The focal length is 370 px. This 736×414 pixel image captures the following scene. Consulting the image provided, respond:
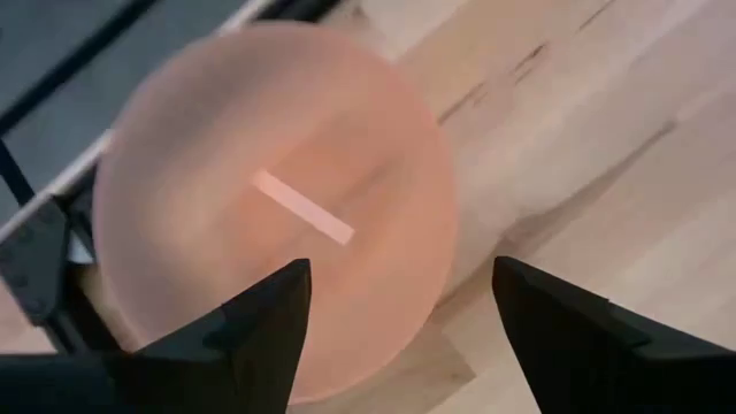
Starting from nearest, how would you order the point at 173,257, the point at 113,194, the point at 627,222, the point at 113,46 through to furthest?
the point at 113,194
the point at 627,222
the point at 173,257
the point at 113,46

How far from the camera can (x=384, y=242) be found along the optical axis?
227 mm

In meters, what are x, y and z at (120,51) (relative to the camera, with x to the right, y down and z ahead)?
(-0.180, -0.114, 0.264)

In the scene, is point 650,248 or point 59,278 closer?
point 650,248

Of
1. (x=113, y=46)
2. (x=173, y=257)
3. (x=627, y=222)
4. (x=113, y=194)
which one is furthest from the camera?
(x=113, y=46)

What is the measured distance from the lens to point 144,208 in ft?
0.660

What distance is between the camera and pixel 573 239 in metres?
0.211

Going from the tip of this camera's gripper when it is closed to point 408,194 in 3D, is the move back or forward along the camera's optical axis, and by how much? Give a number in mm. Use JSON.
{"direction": "forward", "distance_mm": 116}

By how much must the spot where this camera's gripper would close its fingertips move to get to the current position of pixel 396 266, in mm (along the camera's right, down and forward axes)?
(5, 14, 110)

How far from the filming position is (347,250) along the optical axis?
0.231 m

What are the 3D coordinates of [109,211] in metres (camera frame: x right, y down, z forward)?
(-0.131, 0.000, 0.185)

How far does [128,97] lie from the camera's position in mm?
261

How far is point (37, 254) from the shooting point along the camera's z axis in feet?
0.798

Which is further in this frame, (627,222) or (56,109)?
(56,109)

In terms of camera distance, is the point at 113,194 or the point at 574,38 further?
the point at 574,38

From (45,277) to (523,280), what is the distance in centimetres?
29.3

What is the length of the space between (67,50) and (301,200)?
21.6cm

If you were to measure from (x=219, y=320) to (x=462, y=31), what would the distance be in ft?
0.720

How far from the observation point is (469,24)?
0.224m

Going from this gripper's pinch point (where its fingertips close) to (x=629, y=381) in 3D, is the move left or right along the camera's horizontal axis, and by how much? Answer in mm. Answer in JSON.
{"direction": "right", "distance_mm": 31}

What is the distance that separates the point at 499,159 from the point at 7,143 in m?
0.351

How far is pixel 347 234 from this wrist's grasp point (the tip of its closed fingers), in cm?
12.4

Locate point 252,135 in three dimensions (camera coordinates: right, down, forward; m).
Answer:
(-0.078, -0.049, 0.243)

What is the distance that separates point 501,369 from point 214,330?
0.645 ft

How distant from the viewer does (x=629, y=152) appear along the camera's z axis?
0.682 feet

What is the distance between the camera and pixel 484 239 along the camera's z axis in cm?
21.8

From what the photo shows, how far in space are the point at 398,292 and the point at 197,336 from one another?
13.8 centimetres
